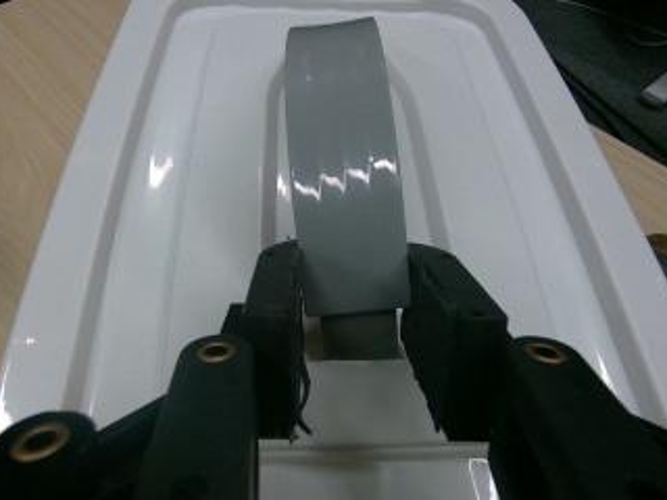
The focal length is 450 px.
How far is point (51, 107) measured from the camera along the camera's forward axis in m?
0.33

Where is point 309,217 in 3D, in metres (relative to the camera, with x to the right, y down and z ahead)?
(-0.005, -0.007, 0.097)

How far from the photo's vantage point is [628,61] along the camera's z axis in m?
1.52

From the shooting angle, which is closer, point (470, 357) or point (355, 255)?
point (470, 357)

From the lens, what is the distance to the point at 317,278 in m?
0.10

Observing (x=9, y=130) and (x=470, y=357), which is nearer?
(x=470, y=357)

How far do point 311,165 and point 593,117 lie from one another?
1.51 metres

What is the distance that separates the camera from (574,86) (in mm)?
1423

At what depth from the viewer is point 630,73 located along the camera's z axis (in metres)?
1.48

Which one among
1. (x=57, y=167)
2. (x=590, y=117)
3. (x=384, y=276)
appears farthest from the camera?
(x=590, y=117)

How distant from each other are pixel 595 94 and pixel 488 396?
161.8cm

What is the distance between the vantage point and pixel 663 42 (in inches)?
62.13

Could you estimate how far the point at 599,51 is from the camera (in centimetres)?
153.8

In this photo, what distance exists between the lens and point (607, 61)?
1507mm

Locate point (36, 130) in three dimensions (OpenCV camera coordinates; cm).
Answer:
(-21.4, -8.6, 31.5)

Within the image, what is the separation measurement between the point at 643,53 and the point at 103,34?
1.76 m

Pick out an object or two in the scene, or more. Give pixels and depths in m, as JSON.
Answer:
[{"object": "grey handle", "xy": [342, 157], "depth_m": 0.098}]

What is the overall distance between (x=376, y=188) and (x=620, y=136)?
1.49 metres
